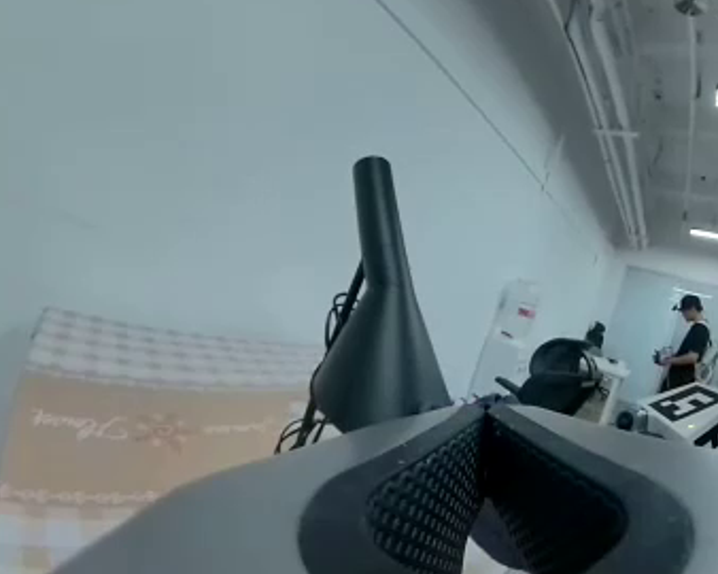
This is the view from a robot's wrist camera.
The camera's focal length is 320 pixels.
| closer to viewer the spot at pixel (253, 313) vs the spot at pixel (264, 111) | The spot at pixel (264, 111). |
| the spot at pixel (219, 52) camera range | 0.90 meters. |
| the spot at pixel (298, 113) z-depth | 1.10 meters. |
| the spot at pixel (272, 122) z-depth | 1.07 meters. |
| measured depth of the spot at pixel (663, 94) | 1.95 meters. |
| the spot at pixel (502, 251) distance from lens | 2.10 meters. |
